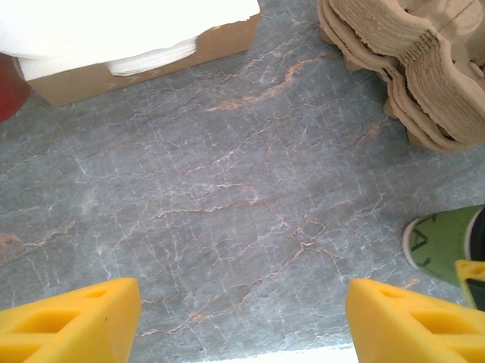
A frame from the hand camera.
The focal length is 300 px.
Would the right arm have the shorter reach to the napkin box @ (151,60), if arms stood at the photo's left and right edges? no
Suppose the planner mirrors the frame horizontally. Which side, left or right, holds the cup? left
To set a cup down as far from the cup as possible, which side of the image should it go on, left or right? left
